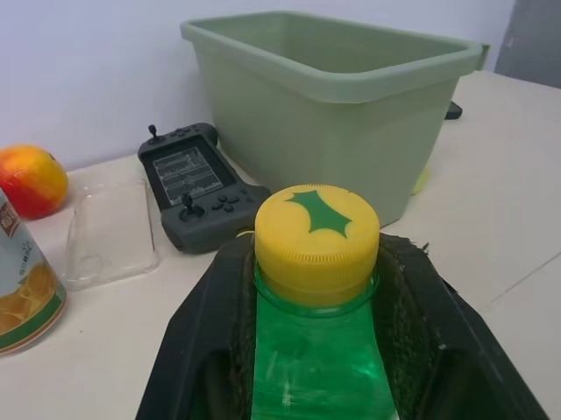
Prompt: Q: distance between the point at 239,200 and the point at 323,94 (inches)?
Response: Measured in 3D, the distance from the point at 239,200 to the point at 323,94 is 5.5 in.

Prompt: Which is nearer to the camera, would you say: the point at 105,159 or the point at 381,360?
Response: In the comparison between the point at 105,159 and the point at 381,360, the closer to the camera is the point at 381,360.

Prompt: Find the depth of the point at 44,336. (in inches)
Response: The point at 44,336 appears at a camera distance of 9.8 in.

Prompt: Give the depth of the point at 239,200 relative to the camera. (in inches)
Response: The distance between the lens and the point at 239,200 is 12.3 in.

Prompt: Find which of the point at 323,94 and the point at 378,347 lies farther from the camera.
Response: Checking the point at 323,94 against the point at 378,347, the farther from the camera turns out to be the point at 323,94.

